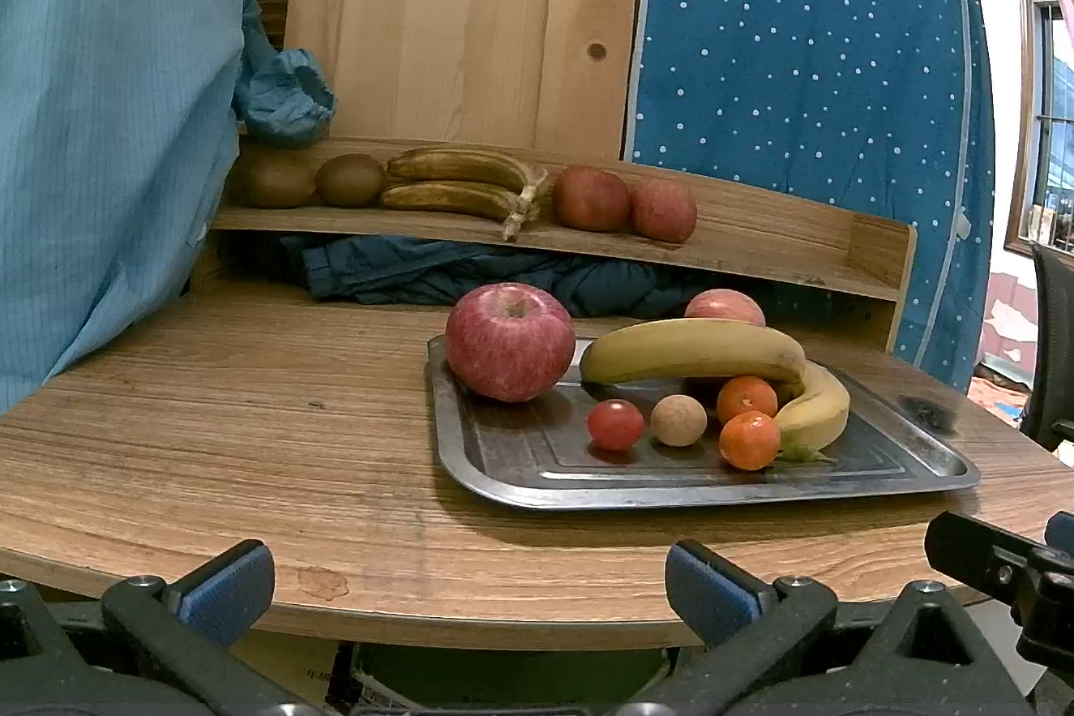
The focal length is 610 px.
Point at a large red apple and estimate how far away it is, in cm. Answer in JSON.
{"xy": [510, 336], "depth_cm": 28.6}
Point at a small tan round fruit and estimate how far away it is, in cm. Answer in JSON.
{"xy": [676, 416], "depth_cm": 27.7}
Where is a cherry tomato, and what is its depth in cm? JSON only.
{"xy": [614, 423], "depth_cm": 26.8}
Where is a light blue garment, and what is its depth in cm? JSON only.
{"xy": [32, 65], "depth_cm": 23.3}
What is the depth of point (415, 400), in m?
0.31
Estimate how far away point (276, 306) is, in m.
0.45
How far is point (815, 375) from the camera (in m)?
0.32
